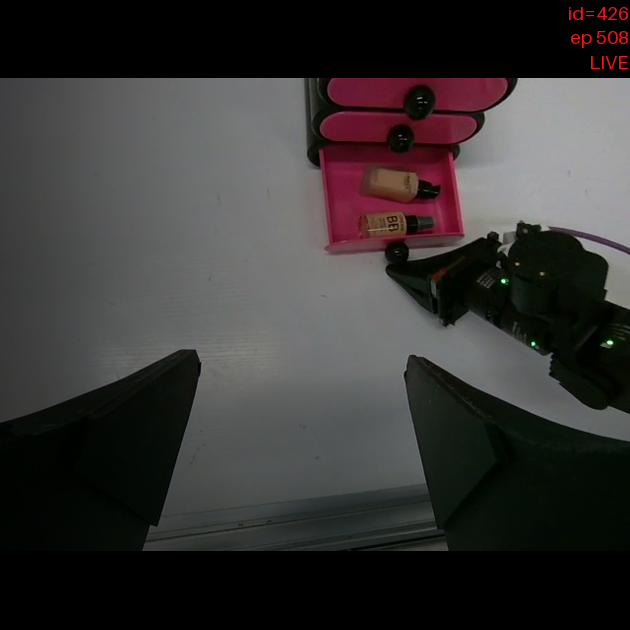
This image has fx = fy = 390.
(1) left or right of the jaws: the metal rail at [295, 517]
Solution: left
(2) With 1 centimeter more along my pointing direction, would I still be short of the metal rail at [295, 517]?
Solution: yes
